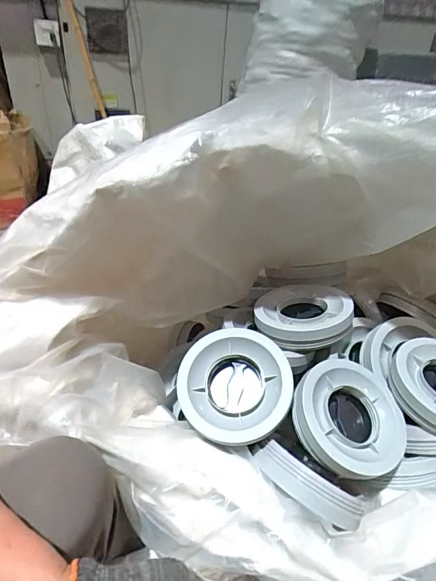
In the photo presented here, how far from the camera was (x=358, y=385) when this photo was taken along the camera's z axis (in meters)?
0.484

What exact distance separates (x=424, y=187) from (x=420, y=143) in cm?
4.2

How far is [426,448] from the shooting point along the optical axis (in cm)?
46.7

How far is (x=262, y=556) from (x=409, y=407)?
0.238 metres

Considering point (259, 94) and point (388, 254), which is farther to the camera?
point (388, 254)

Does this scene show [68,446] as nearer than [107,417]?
Yes

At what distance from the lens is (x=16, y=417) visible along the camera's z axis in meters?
0.405

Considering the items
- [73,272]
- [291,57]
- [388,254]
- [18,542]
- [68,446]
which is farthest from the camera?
[291,57]

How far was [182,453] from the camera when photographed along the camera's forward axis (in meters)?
0.455

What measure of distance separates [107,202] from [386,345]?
0.403m

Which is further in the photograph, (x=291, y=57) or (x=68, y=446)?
(x=291, y=57)

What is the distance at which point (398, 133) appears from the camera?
0.374m

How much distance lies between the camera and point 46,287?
44.7cm

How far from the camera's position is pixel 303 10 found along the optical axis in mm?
1123

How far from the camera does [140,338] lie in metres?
0.646

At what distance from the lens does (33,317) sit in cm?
42.5

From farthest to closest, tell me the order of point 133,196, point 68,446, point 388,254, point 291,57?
1. point 291,57
2. point 388,254
3. point 133,196
4. point 68,446

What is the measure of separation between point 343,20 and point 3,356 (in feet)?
4.276

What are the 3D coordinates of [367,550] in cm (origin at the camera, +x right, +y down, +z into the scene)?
(14.7, 25.5, 38.9)

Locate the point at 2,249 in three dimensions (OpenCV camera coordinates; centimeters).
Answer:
(-22.1, -4.2, 40.7)

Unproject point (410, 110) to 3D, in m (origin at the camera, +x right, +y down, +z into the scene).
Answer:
(0.181, -0.170, 0.375)

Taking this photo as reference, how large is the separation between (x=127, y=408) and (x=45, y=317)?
0.508 ft

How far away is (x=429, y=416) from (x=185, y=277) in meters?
0.334
